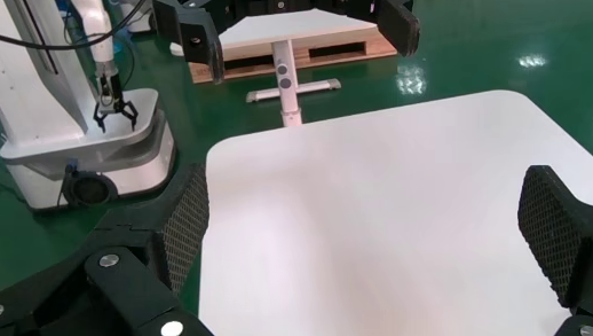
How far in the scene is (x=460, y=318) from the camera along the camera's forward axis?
1.697ft

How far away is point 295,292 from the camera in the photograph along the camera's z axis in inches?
22.34

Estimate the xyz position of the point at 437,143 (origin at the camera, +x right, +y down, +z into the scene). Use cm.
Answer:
(22.6, -3.8, 77.8)

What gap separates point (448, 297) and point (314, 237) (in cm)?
18.1

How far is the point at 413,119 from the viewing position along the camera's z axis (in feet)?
2.772

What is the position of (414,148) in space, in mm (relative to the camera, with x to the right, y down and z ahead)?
(187, -31, 773)

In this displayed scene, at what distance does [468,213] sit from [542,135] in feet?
0.790

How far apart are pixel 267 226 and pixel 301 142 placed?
0.662 feet

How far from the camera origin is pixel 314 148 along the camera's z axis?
798mm

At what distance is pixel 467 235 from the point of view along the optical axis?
0.611 metres

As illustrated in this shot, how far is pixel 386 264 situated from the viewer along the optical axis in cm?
58.9

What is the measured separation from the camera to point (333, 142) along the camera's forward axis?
810mm

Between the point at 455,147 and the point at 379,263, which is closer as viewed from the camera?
the point at 379,263

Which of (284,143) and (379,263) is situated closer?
(379,263)

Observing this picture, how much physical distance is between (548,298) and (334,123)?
45.1 cm

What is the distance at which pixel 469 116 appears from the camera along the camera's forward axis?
83.8 cm

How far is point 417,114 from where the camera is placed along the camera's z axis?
858 millimetres

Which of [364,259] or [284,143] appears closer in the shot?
[364,259]

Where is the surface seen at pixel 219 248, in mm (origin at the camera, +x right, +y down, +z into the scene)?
(-95, 100, 638)

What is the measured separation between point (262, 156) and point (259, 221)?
15.3cm

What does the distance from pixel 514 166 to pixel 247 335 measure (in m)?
0.449
